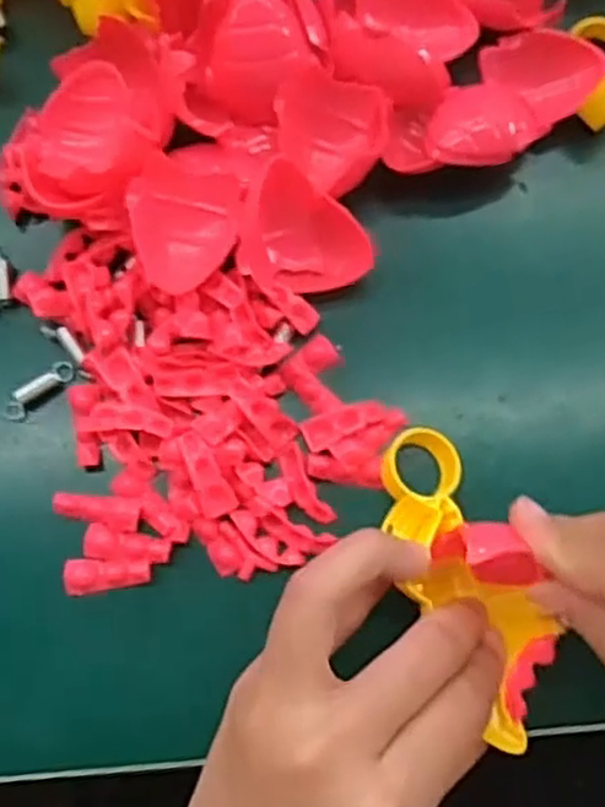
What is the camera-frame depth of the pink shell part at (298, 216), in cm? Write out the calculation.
Edge pixels: (255, 175), (370, 272)
Real size parallel to the image plane ≈ 5.3 cm
Apparent size = √((370 − 255)² + (272 − 175)²) = 150 px
Focal length ≈ 850 px
Distance from the camera = focal length × real size / apparent size = 850 × 5.3 / 150 = 30.0 cm
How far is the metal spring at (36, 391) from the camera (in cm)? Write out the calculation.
Edge pixels: (4, 417), (73, 364)
Real size parallel to the image plane ≈ 3.0 cm
Apparent size = √((73 − 4)² + (417 − 364)²) = 87 px
Distance from the camera = focal length × real size / apparent size = 850 × 3.0 / 87 = 29.3 cm
